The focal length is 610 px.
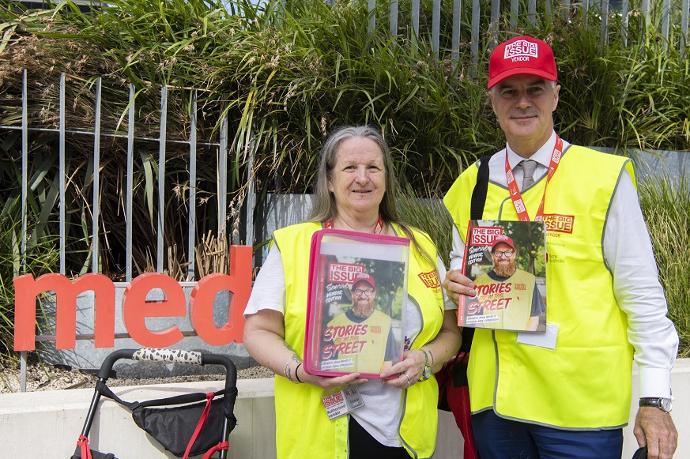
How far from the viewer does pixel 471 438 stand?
2.38 metres

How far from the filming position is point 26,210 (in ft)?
13.1

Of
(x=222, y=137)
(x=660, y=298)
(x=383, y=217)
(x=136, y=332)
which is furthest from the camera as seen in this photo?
(x=222, y=137)

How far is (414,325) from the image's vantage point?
2192mm

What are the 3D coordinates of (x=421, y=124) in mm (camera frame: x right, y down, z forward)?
(593, -812, 4733)

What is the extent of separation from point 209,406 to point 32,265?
6.73 ft

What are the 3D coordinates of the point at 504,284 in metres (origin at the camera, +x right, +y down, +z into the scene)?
(0.54, 0.18, 2.06)

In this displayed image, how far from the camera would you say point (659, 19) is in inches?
230

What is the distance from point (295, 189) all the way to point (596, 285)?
9.77ft

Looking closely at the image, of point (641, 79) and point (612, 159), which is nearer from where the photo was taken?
point (612, 159)

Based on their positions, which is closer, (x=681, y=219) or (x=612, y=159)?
(x=612, y=159)

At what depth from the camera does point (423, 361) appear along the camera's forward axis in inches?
83.1

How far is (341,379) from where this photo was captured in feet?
6.39

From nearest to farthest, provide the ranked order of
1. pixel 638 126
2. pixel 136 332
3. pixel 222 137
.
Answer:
pixel 136 332
pixel 222 137
pixel 638 126

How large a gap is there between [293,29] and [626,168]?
3.22m

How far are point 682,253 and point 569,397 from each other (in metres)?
2.53

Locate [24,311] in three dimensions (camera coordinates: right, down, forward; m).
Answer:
(-1.75, 0.45, 3.37)

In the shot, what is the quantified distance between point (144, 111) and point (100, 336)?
5.37 ft

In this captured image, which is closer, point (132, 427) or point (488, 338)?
point (488, 338)

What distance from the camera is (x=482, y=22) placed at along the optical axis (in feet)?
18.4

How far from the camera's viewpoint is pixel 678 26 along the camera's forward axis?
18.9 feet

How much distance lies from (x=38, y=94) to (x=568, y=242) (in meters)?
3.54

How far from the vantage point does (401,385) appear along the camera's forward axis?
2045 millimetres
